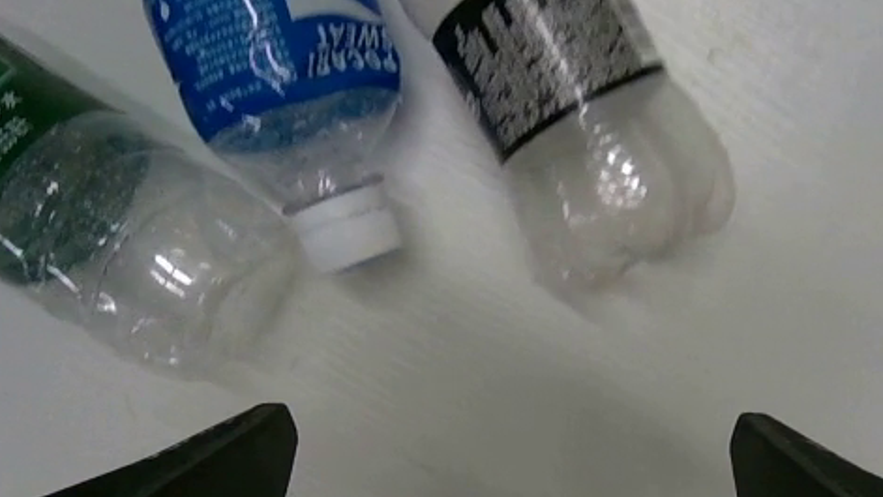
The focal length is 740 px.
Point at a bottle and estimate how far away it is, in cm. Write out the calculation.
Location: (269, 29)
Opposite edges: (182, 95), (383, 23)
Span in the image = √((383 - 182)² + (95 - 23)²) = 214 px
Real span ≈ 6.0 cm
Distance from the camera = focal length · real span / span in the image = 740 · 6.0 / 214 = 20.7 cm
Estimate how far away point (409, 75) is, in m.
0.247
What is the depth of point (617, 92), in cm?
19.1
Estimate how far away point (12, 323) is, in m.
0.273
